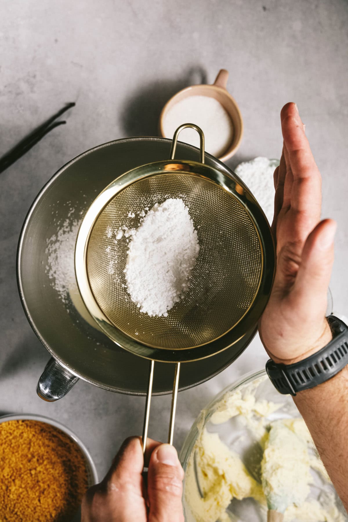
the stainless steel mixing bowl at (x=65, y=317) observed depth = 16.7 inches
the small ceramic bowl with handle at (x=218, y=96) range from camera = 18.9 inches
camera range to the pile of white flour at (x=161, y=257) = 14.7 inches
